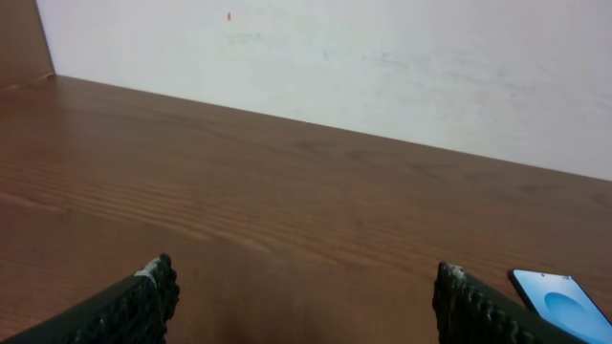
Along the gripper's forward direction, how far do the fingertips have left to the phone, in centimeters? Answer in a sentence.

That'd be 16.1 centimetres.

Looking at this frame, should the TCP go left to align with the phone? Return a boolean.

False

